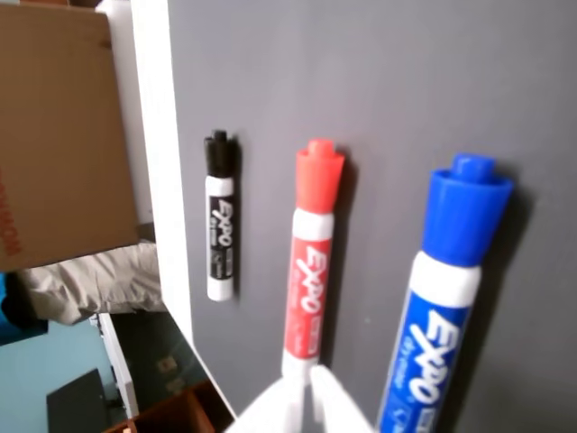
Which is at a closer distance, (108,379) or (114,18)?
(114,18)

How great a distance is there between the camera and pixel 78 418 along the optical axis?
9.484 ft

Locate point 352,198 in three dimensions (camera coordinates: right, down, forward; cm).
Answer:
(2.8, -1.0, 13.3)

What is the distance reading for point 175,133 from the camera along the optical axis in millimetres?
312

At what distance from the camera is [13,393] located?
3.308m

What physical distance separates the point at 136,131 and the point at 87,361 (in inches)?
165.62

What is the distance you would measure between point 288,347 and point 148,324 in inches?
173.45

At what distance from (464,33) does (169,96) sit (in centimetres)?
28.5

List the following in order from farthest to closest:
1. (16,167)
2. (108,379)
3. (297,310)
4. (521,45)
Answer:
1. (108,379)
2. (16,167)
3. (297,310)
4. (521,45)

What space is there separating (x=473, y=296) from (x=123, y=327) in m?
4.501

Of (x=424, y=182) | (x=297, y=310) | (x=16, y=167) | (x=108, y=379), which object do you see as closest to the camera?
(x=424, y=182)

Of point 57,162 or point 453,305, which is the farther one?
point 57,162

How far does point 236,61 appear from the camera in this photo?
19.0 cm

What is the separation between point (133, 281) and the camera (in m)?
1.199

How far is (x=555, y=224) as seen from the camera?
78mm

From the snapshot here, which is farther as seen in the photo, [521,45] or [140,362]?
[140,362]

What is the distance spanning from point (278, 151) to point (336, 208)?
0.172 ft

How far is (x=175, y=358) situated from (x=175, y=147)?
13.576 ft

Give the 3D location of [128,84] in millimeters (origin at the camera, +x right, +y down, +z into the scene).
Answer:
(-311, -268, 616)

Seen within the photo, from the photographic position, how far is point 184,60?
25.7 cm

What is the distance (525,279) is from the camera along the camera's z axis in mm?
86

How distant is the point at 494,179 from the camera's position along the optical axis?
8.3 centimetres

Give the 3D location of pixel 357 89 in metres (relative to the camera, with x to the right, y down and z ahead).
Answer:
(0.027, -0.050, 0.120)
